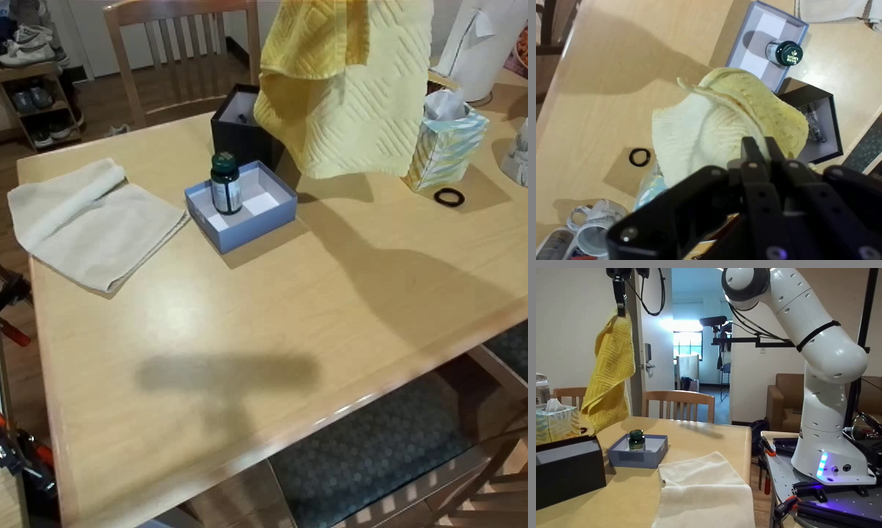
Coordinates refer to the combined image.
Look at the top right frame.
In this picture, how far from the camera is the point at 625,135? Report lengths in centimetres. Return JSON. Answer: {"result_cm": 65.2}
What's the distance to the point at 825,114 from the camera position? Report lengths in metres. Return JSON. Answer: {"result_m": 0.610}
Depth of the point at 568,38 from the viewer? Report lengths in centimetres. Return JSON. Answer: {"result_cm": 56.8}
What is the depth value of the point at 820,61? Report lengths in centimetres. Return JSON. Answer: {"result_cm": 62.8}
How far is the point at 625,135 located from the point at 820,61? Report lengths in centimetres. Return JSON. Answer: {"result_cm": 50.2}
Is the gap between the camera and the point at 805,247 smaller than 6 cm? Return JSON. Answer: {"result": false}
